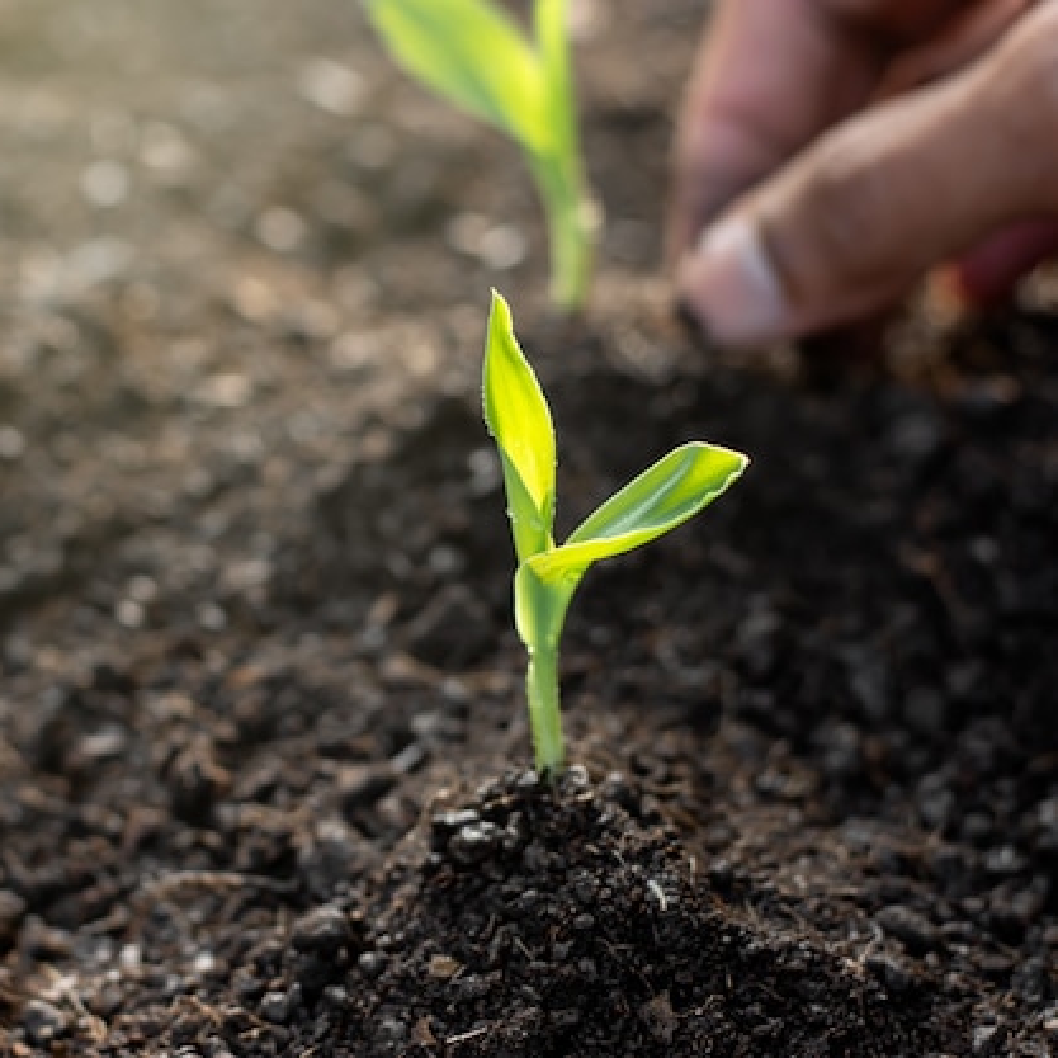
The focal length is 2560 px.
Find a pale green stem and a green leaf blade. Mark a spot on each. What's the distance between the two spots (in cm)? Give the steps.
Pale green stem: at (544, 660), depth ≈ 26.7 cm
Green leaf blade: at (521, 432), depth ≈ 25.5 cm
Difference in the image plane ≈ 2.4 cm
Depth difference = 26.7 - 25.5 = 1.2 cm
Straight-line distance = sqrt(difference in the image plane^2 + depth difference^2) = sqrt(2.4^2 + 1.2^2) = 2.7 cm
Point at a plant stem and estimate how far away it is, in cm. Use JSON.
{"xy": [544, 709], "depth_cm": 27.1}
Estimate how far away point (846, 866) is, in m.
0.286
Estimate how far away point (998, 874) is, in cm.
29.2
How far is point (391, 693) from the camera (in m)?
0.316
